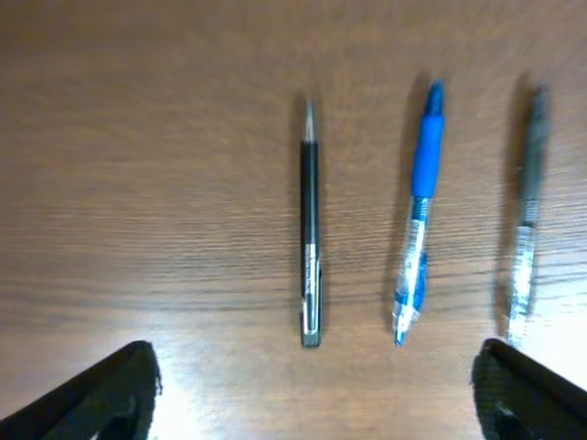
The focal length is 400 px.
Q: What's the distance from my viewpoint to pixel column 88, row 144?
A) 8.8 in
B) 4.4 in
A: A
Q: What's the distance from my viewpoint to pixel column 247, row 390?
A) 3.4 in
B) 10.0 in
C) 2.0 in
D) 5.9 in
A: B
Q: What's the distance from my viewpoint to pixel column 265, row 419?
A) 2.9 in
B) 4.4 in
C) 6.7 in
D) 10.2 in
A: D
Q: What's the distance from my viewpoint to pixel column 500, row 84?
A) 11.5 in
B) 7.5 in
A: B
